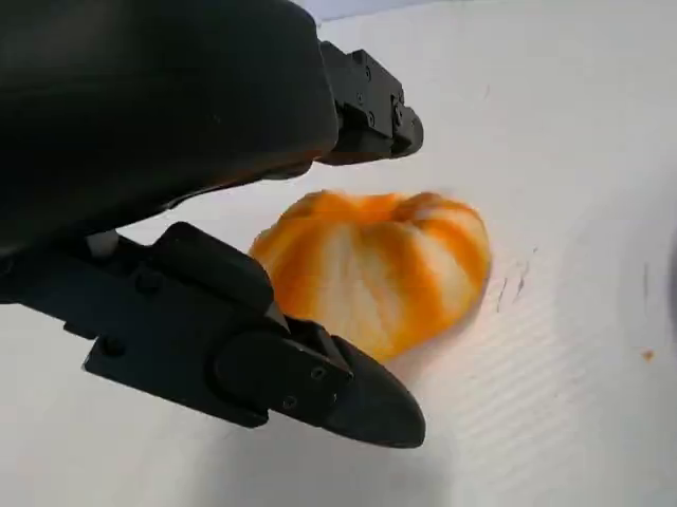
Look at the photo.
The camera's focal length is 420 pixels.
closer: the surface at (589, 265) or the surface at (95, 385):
the surface at (589, 265)
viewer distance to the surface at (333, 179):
28 cm
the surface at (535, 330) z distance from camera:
17 cm
